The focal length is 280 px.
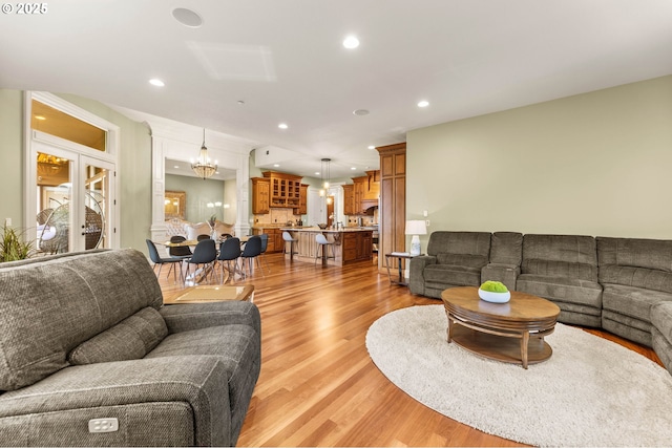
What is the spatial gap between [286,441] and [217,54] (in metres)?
3.30

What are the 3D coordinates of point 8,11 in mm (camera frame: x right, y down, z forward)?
(-2565, -1671, 2193)

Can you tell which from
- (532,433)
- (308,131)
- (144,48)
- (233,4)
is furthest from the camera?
(308,131)

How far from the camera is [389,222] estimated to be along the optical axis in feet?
19.5

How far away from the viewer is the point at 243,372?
4.54 feet

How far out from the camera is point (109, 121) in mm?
5574

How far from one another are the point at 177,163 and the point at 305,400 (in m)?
8.55

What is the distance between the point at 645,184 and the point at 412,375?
3.80 meters

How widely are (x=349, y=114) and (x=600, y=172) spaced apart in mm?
3493

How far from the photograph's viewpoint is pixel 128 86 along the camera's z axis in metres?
3.48

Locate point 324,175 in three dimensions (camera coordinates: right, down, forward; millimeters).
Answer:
(-437, -1913, 11078)

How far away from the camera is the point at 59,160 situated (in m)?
4.57

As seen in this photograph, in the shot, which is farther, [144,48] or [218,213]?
[218,213]

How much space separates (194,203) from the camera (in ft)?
35.1

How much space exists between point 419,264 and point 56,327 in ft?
13.1

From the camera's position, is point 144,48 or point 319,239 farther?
point 319,239

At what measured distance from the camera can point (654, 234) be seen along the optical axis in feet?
11.0

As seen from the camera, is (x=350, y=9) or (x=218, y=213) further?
(x=218, y=213)

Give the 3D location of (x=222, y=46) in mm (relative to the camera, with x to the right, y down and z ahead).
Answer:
(-1097, -1709, 2693)

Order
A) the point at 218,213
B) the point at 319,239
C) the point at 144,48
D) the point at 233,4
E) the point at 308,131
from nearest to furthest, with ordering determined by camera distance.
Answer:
the point at 233,4 < the point at 144,48 < the point at 308,131 < the point at 319,239 < the point at 218,213

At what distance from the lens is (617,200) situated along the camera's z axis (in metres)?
3.56

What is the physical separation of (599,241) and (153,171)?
848 centimetres

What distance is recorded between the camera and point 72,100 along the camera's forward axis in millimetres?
4711
